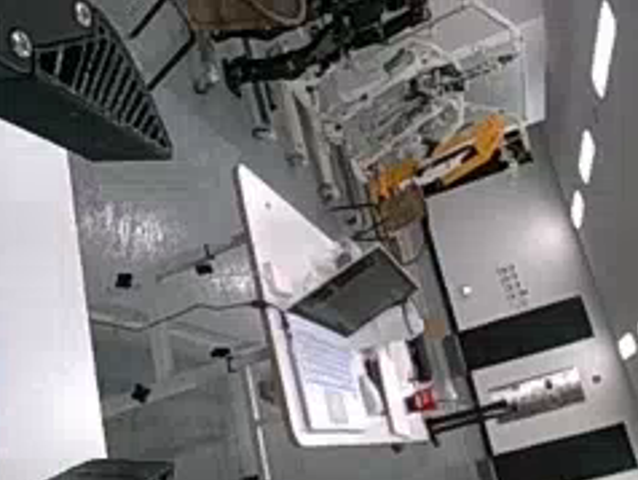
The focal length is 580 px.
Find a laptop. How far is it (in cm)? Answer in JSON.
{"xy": [371, 285], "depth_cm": 129.8}
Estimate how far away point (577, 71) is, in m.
6.415
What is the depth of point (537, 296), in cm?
879.6
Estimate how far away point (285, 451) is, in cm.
266.3
